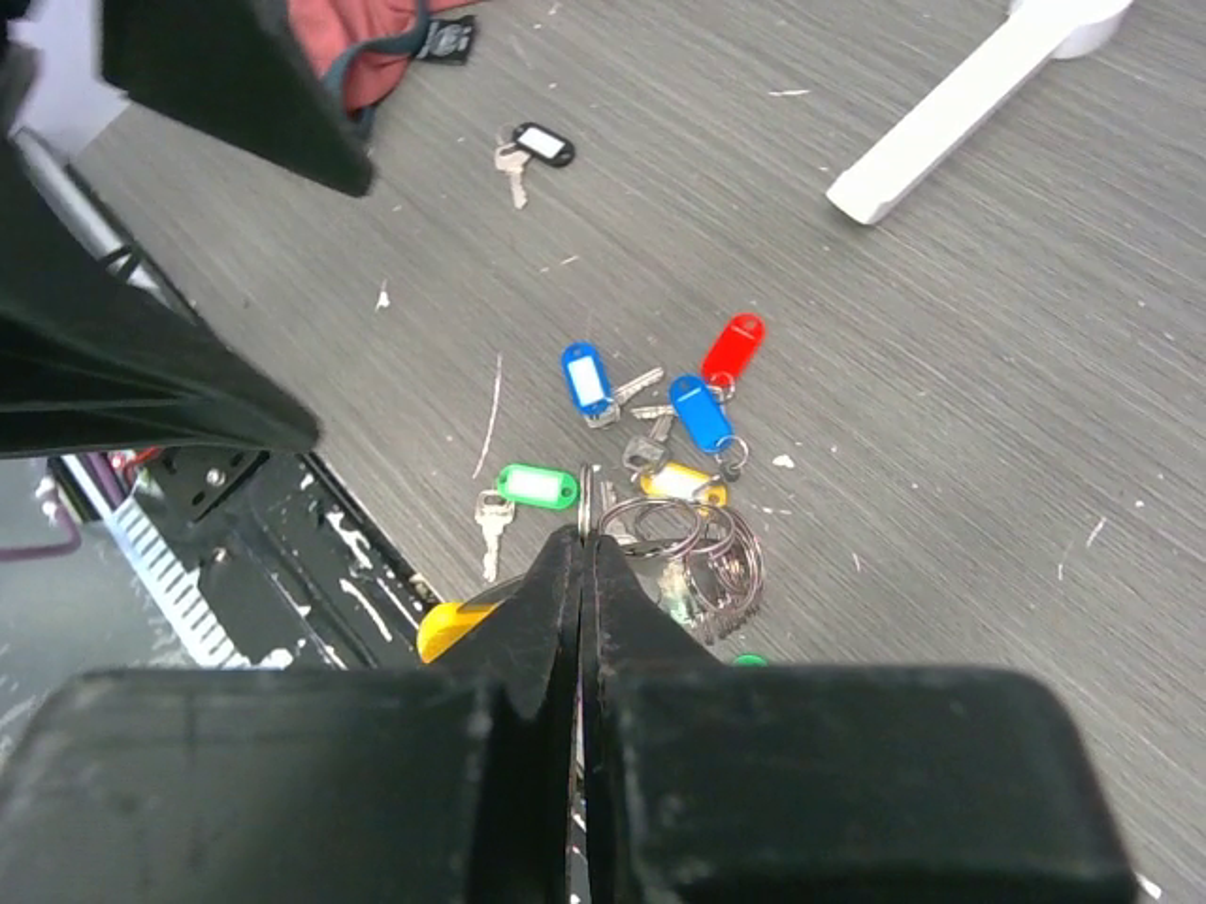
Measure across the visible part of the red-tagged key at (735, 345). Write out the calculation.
Actual span ≈ 4.8 cm
Edges: (710, 385), (754, 317)
Span in pixels = √((754 − 710)² + (385 − 317)²) = 81 px
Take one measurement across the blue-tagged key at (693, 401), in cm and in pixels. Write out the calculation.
Actual span ≈ 4.8 cm
Edges: (679, 376), (721, 448)
Span in pixels = √((721 − 679)² + (448 − 376)²) = 83 px
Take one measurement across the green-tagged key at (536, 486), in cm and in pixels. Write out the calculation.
Actual span ≈ 4.8 cm
Edges: (498, 480), (578, 493)
Span in pixels = √((578 − 498)² + (493 − 480)²) = 81 px
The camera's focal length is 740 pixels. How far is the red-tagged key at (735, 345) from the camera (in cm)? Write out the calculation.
Distance from the camera = focal length × actual span ÷ span in pixels = 740 × 4.8 ÷ 81 = 43.9 cm
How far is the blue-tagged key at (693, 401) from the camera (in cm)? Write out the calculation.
Distance from the camera = focal length × actual span ÷ span in pixels = 740 × 4.8 ÷ 83 = 42.8 cm
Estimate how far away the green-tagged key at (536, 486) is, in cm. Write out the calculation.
Distance from the camera = focal length × actual span ÷ span in pixels = 740 × 4.8 ÷ 81 = 43.9 cm
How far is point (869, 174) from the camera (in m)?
0.41
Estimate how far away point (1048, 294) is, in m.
0.39
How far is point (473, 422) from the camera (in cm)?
44.9
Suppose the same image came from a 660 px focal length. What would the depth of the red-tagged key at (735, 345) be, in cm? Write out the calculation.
Distance from the camera = focal length × actual span ÷ span in pixels = 660 × 4.8 ÷ 81 = 39.1 cm
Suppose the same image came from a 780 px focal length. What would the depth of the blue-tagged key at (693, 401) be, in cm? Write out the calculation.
Distance from the camera = focal length × actual span ÷ span in pixels = 780 × 4.8 ÷ 83 = 45.1 cm
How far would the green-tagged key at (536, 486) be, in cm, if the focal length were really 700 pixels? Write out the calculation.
Distance from the camera = focal length × actual span ÷ span in pixels = 700 × 4.8 ÷ 81 = 41.5 cm
